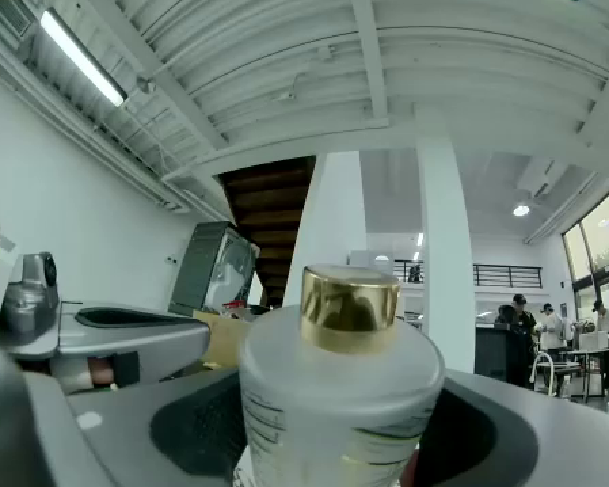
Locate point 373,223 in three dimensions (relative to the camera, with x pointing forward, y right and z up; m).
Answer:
(6.562, 2.254, 0.706)

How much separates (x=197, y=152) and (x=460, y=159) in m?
4.860

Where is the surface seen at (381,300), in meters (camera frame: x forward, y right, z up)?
(0.056, 0.023, -0.017)

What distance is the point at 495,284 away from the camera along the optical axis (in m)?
4.279

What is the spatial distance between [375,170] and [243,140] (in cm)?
381.4

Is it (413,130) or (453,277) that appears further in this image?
(413,130)

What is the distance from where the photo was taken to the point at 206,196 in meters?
2.953

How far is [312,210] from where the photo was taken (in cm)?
154.9

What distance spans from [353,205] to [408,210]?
4012 mm

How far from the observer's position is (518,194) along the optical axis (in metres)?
3.346

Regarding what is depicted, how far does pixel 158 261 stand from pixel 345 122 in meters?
3.305

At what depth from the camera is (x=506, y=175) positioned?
3.176 metres

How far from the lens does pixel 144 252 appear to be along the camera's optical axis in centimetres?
287.5

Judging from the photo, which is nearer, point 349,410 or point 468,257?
point 349,410

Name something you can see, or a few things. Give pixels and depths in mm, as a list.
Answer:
- bottle [335,390]: 46 mm

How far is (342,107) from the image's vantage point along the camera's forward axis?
5.186 feet

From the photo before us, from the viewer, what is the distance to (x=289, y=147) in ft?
5.946
